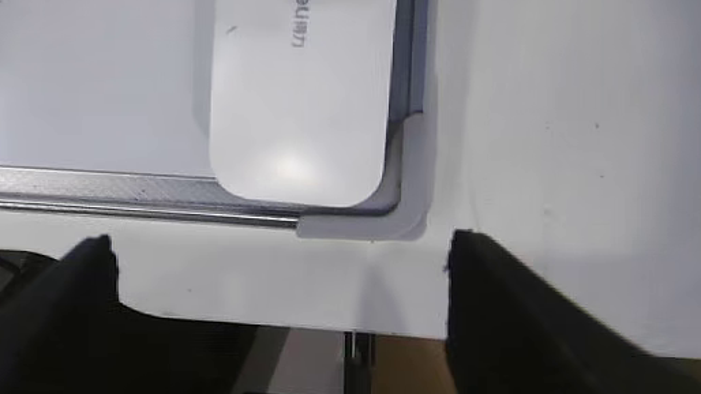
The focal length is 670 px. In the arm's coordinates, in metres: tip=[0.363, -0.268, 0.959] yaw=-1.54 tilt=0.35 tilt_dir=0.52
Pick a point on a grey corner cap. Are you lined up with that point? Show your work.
Grey corner cap: at (392, 220)
Going straight down, the gripper lands at: (326, 174)
Offset right in the image ≈ 0.023 m
Offset up in the image ≈ -0.020 m
Image right, in the arm's axes = (cos(yaw), sin(yaw)) = (cos(-1.54), sin(-1.54)) = (0.031, -1.000)
Image up, in the arm's axes = (-sin(yaw), cos(yaw)) = (1.000, 0.031)
Move = offset right × image right + offset up × image up = 0.023 × (0.031, -1.000) + (-0.020) × (1.000, 0.031) = (-0.019, -0.024) m
Target = tip + move = (0.363, -0.268) + (-0.019, -0.024) = (0.344, -0.292) m
Distance to move = √((-0.019)² + (-0.024)²) = 0.031 m
Lined up (within 0.02 m)? 0.031 ≥ 0.02, so no
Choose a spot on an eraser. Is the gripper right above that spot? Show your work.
Eraser: at (308, 18)
Going straight down, the gripper lands at: (326, 174)
Offset right in the image ≈ -0.006 m
Offset up in the image ≈ 0.052 m
Image right, in the arm's axes = (cos(yaw), sin(yaw)) = (cos(-1.54), sin(-1.54)) = (0.031, -1.000)
Image up, in the arm's axes = (-sin(yaw), cos(yaw)) = (1.000, 0.031)
Move = offset right × image right + offset up × image up = -0.006 × (0.031, -1.000) + 0.052 × (1.000, 0.031) = (0.052, 0.008) m
Target = tip + move = (0.363, -0.268) + (0.052, 0.008) = (0.415, -0.260) m
Distance to move = √(0.052² + 0.008²) = 0.053 m
Lined up (within 0.02 m)? 0.053 ≥ 0.02, so no
